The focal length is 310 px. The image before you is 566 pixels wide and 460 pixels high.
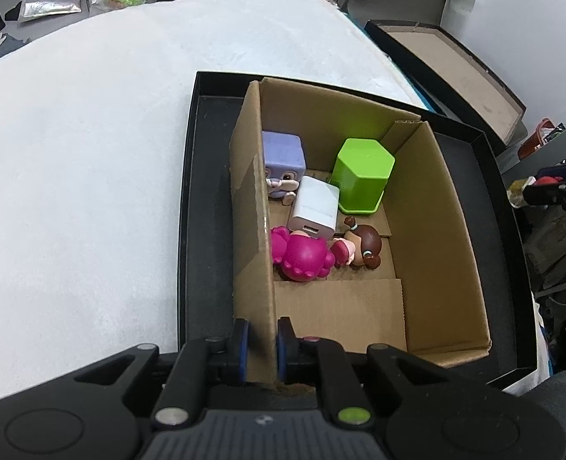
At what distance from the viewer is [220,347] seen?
10.1 centimetres

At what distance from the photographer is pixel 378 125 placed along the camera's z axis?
250 mm

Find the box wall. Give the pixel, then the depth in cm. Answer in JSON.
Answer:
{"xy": [254, 240], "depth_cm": 16.7}

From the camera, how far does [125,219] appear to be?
0.788 ft

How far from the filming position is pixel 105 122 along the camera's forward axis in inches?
10.59

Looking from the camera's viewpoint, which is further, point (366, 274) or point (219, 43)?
point (219, 43)

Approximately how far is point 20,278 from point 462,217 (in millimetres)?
357

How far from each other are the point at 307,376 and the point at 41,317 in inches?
8.82

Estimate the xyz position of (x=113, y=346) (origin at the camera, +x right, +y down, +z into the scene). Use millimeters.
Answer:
(-128, 87, 200)

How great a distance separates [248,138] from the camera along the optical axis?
0.19 metres

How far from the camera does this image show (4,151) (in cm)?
22.5

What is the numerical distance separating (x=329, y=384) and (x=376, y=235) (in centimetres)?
20.3

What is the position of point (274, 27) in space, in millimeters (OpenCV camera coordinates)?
(-8, -306, 401)

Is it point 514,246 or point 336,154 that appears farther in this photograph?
point 514,246

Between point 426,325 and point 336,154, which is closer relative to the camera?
point 426,325

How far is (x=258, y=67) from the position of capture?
354 mm

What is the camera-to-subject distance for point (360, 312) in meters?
0.25

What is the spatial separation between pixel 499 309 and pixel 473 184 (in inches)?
6.98
